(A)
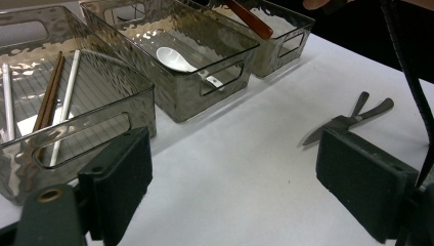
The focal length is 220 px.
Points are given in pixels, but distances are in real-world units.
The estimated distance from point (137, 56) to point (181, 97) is 89 mm.
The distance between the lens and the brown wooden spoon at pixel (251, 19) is 288 mm.
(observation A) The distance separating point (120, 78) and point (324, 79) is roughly 365 mm.
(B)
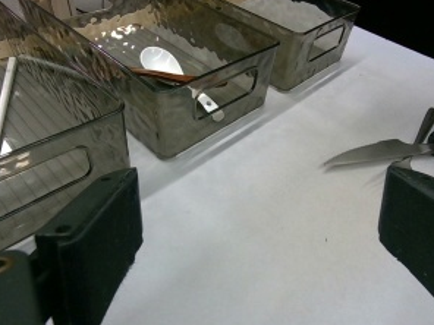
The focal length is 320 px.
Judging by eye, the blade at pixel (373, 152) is 326 mm from the camera.
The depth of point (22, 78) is 365 mm.
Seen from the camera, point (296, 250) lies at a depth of 243 mm.
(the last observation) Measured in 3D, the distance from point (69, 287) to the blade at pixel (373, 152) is 326 mm.
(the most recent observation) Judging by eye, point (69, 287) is 68 mm from the camera.
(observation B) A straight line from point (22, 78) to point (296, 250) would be 344 mm long.
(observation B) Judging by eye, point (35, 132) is 308 mm from the camera.
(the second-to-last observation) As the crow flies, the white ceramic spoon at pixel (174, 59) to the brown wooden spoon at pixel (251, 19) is 151 mm.
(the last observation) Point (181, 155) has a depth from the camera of 304 mm.
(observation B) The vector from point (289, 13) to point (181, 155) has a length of 333 mm.
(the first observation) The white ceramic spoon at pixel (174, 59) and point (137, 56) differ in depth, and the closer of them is point (137, 56).
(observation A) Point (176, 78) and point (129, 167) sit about 183 mm from each other.
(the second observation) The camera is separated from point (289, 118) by 360 mm.
